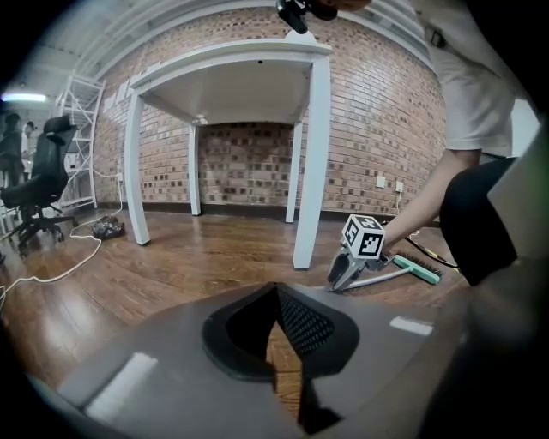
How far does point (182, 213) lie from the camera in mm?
953

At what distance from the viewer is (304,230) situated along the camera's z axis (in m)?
0.391

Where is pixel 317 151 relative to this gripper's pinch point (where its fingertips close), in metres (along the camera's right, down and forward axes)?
(0.110, -0.238, 0.211)

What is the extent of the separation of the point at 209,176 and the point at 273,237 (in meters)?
0.694

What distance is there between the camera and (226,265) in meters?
0.436

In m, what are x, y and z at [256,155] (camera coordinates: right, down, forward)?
(-0.127, -0.454, 0.870)

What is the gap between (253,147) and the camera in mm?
851

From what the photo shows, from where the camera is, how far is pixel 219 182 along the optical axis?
3.031 feet

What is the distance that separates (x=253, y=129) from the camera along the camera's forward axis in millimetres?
810

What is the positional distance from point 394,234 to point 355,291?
213 millimetres

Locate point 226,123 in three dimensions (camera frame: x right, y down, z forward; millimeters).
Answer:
(-351, -705, 792)

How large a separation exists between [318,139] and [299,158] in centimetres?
51.7

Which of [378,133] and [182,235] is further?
[378,133]

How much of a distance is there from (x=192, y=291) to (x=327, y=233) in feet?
2.402

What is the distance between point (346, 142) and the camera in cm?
83.5

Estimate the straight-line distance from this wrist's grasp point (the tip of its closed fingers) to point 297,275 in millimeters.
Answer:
339

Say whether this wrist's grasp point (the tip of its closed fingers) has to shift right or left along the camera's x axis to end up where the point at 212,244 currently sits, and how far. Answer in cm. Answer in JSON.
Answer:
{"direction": "left", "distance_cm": 29.6}

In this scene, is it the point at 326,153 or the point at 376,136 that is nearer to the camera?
the point at 326,153

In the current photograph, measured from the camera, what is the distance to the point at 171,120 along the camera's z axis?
0.755 meters

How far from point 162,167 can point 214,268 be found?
1085 millimetres

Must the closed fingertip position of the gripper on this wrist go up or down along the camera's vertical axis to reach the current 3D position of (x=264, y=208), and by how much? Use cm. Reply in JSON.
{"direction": "up", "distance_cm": 12.9}

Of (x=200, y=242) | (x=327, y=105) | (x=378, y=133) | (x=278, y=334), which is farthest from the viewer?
(x=378, y=133)

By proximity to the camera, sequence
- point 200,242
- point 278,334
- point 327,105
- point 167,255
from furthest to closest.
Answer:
point 200,242
point 167,255
point 327,105
point 278,334

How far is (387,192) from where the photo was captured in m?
0.942

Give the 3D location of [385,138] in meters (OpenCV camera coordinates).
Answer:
(0.957, -0.695, 0.804)

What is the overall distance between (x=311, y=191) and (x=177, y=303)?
1.558 feet

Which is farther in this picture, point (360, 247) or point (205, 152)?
point (205, 152)
